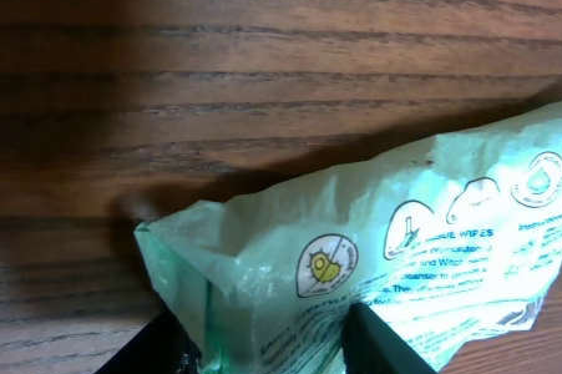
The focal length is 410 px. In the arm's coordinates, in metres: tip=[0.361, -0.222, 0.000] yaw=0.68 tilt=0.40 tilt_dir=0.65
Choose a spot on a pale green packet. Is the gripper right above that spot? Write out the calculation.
Pale green packet: pixel (425, 232)
Where the gripper would land: (266, 321)
Offset right in the picture ≈ 0.032 m
Offset up in the picture ≈ 0.023 m
Picture right, in the arm's axes = (cos(yaw), sin(yaw)) = (cos(0.68), sin(0.68)) = (0.778, 0.629)
Picture up, in the arm's axes = (-sin(yaw), cos(yaw)) = (-0.629, 0.778)
Move = offset right × picture right + offset up × picture up = 0.032 × (0.778, 0.629) + 0.023 × (-0.629, 0.778) = (0.010, 0.038) m
Target = tip + move = (0.361, -0.222) + (0.010, 0.038) = (0.371, -0.184) m
Distance to move = √(0.010² + 0.038²) = 0.039 m
Lined up (within 0.02 m)? 0.039 ≥ 0.02, so no
